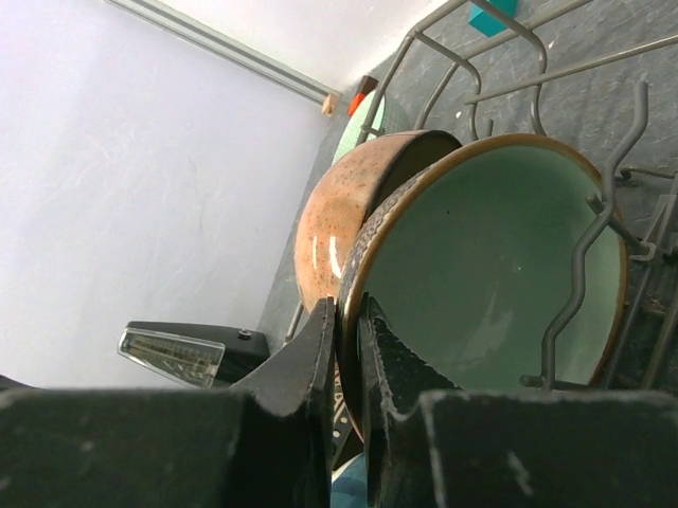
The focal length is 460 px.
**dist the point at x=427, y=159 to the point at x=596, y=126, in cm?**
roughly 10.6 cm

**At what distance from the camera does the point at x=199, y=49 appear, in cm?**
roughly 81.8 cm

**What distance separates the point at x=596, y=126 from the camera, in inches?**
roughly 9.4 in

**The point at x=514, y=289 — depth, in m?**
roughly 0.182 m

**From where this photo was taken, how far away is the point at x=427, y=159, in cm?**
roughly 20.5 cm

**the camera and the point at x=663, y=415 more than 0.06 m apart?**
no

